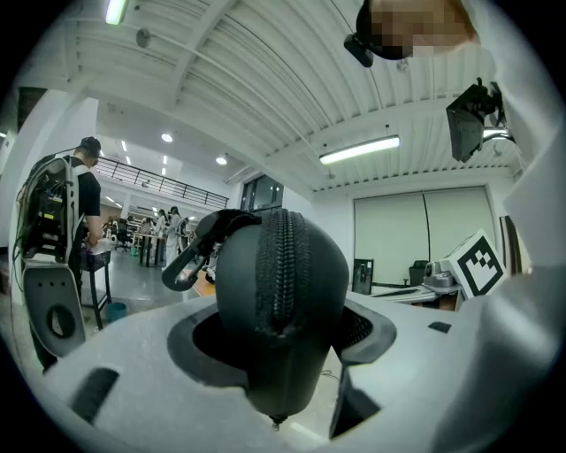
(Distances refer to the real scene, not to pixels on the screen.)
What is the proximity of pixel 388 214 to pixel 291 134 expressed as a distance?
2.892m

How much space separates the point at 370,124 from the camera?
1.364 metres

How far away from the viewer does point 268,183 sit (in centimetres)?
561.0

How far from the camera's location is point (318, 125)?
1666 mm

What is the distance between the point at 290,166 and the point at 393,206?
8.874ft

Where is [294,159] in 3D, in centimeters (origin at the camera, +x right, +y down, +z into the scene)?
(21.2, -134.3, 254.4)

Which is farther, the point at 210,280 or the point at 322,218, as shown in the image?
the point at 322,218

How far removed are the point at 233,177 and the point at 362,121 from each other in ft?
20.412

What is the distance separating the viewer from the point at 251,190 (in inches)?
248.64

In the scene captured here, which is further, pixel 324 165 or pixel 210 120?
pixel 324 165

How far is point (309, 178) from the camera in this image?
3.219m

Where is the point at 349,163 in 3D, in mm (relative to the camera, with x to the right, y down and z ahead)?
(1357, -1283, 2430)

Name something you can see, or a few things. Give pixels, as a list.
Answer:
- black zip case [280, 292]

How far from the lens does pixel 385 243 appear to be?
2.786m

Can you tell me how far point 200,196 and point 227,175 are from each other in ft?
5.982

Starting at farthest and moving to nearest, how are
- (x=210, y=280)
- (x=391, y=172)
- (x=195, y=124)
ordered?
1. (x=391, y=172)
2. (x=195, y=124)
3. (x=210, y=280)

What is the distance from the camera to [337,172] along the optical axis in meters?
2.858

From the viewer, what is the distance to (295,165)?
108.09 inches
